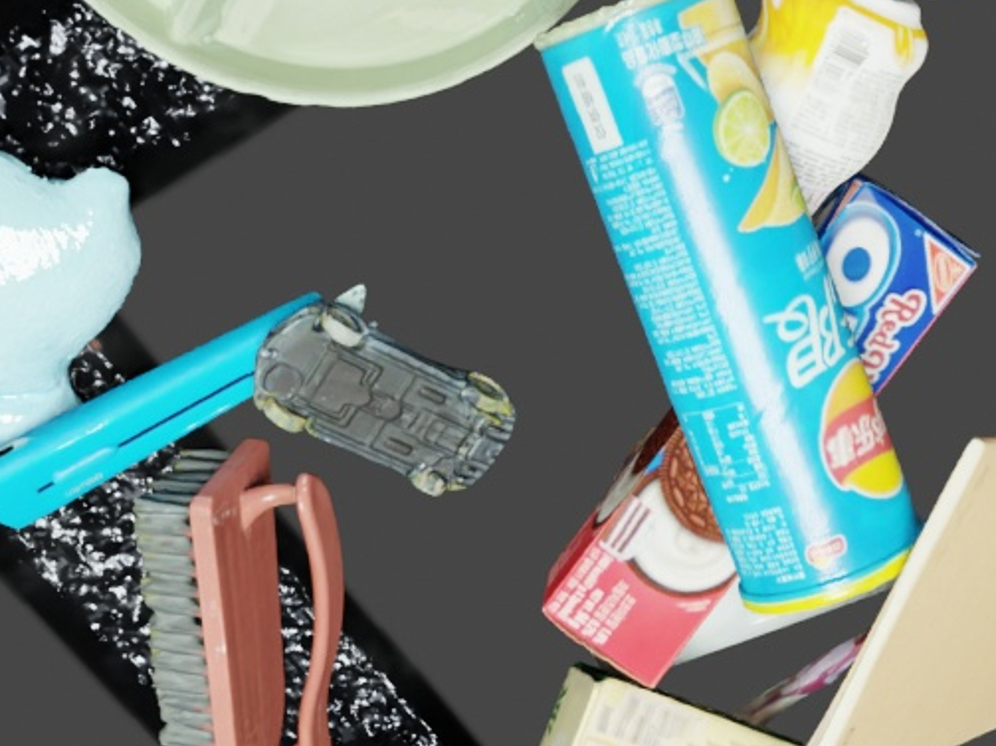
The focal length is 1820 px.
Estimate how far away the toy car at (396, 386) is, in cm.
69.4
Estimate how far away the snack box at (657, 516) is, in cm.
69.8
